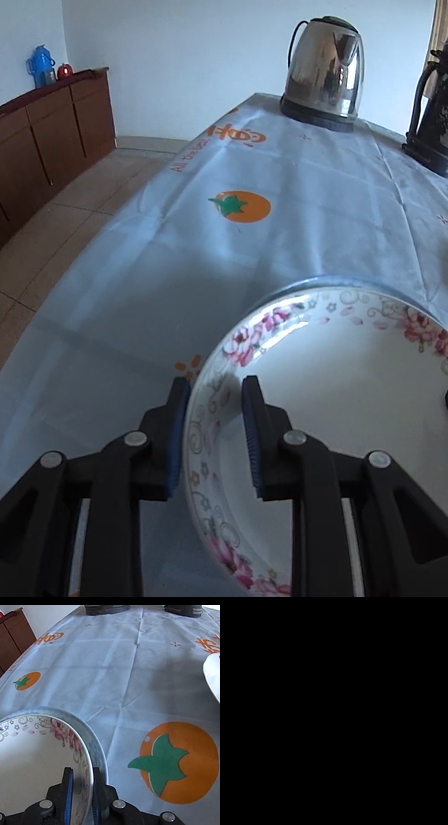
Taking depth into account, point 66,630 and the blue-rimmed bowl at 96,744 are 39.6 cm apart.
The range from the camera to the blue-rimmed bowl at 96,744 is 13.0 cm.
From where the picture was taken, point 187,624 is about 34.9 cm away.
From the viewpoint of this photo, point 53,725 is 14.4 cm away.
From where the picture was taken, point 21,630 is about 182.8 cm away.
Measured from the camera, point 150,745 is 16.2 cm away.
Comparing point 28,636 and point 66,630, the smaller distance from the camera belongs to point 66,630.
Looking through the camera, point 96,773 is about 10.3 cm away.
